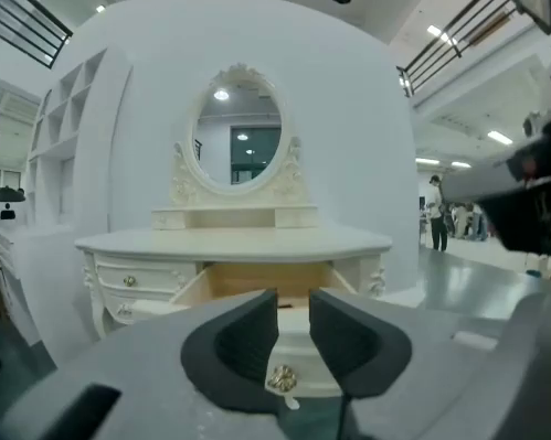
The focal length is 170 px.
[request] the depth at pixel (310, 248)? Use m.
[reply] 0.352
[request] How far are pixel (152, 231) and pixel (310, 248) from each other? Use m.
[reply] 0.671
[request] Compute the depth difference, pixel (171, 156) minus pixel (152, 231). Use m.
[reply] 0.128
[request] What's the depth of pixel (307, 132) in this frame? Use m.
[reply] 0.763
